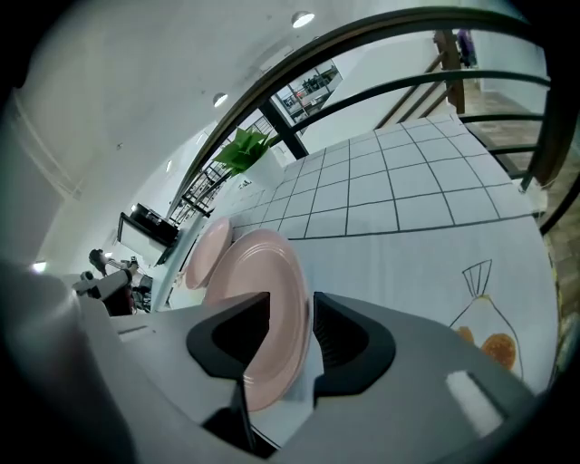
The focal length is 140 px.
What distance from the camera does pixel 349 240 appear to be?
0.172m

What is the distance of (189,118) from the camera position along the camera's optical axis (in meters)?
3.005

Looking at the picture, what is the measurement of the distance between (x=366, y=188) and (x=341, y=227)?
0.265 feet

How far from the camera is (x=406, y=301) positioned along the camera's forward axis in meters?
0.098

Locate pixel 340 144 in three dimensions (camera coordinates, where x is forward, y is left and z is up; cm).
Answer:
(31.8, -12.8, 21.3)

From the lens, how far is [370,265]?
14.0cm

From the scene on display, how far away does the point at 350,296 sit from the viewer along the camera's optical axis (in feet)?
0.438

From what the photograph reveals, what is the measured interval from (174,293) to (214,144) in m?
0.767

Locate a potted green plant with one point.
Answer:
[244, 150]

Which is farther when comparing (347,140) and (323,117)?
(323,117)

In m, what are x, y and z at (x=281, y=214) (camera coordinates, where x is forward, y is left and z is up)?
(0.298, 0.023, 0.024)

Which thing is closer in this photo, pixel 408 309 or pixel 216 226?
pixel 408 309

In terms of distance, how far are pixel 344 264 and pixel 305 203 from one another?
5.85 inches

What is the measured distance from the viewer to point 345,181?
23.5cm

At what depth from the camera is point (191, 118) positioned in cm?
305.9

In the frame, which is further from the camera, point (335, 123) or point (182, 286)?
point (335, 123)

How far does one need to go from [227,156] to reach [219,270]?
266 millimetres

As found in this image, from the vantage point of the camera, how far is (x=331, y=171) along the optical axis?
27.7cm
